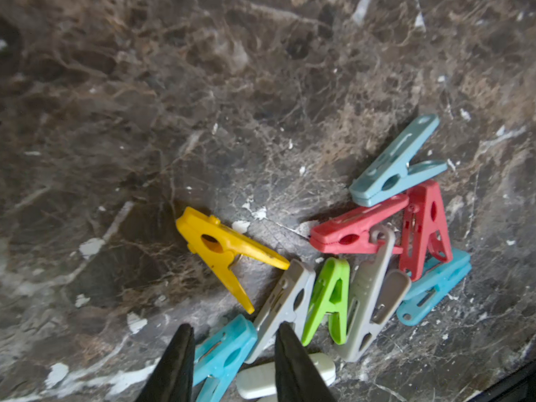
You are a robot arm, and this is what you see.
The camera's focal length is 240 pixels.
Operator: I need the approach-axis distance from the fingertips to the half-hidden pale teal plastic clothespin at <443, 275>.
Robot: Around 4.9 centimetres
Operator: Determine how far the end effector tips are from the bright teal clothespin at <224, 351>.
Robot: Around 2.4 centimetres
Operator: how far is the half-hidden pale teal plastic clothespin at <443, 275> off the gripper centerline, left or right?
Robot: Right by 13.1 centimetres
